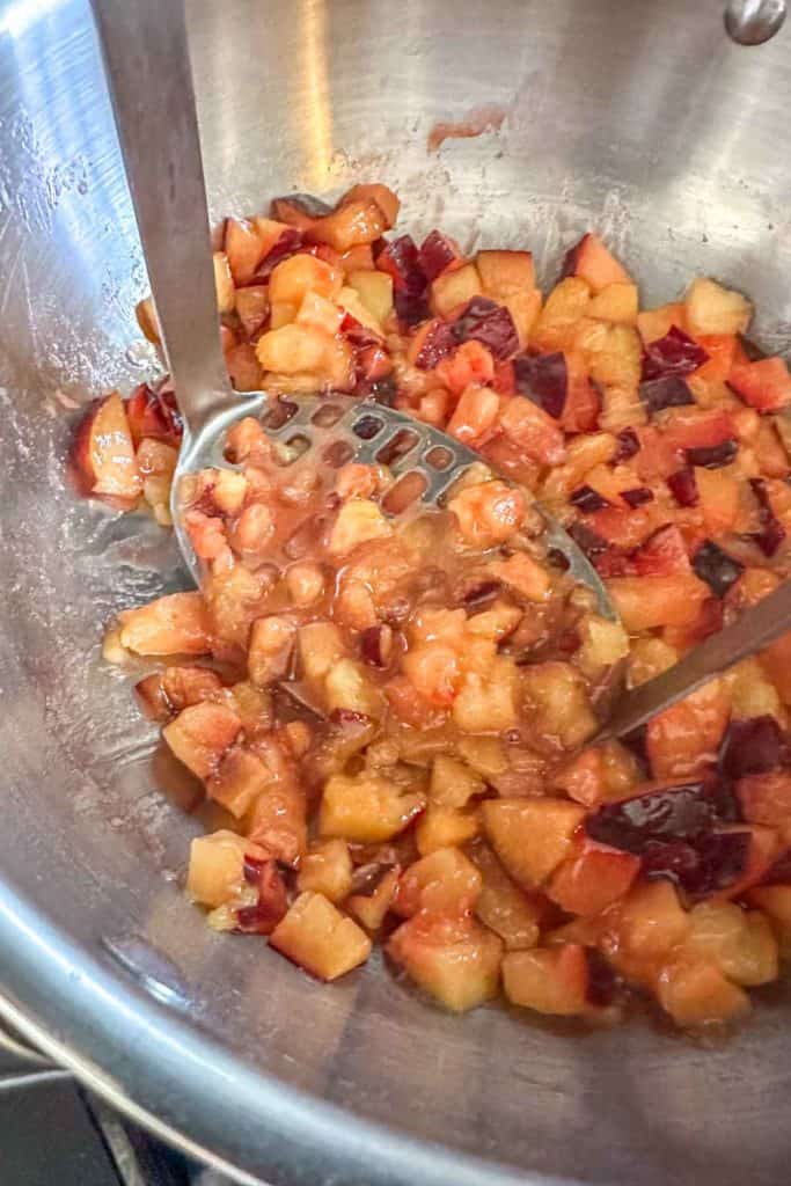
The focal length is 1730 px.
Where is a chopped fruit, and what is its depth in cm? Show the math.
Location: (448, 958)
Edges: (395, 931), (498, 985)
Size in the image = sqrt((498 - 395)**2 + (985 - 931)**2) = 116 px
Real size ~ 2.0 cm
Depth = focal length * real size / size in the image = 1730 * 2.0 / 116 = 29.8 cm
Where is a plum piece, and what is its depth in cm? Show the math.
Location: (652, 818)
Edges: (587, 833), (711, 804)
Size in the image = sqrt((711 - 587)**2 + (833 - 804)**2) = 127 px
Real size ~ 2.3 cm
Depth = focal length * real size / size in the image = 1730 * 2.3 / 127 = 31.3 cm
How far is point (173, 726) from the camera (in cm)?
32.2
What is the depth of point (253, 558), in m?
0.34
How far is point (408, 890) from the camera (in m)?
0.31
